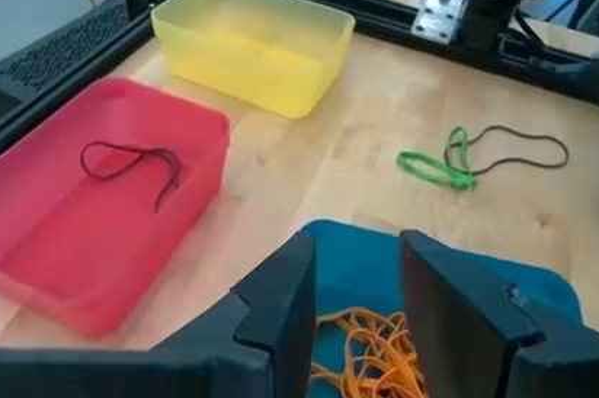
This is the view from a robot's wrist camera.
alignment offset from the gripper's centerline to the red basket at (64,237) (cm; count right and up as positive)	[-20.5, -11.2]
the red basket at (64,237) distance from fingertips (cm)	32.6
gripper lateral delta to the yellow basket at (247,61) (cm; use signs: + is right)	-7.7
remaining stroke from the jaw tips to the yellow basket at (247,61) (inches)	14.6
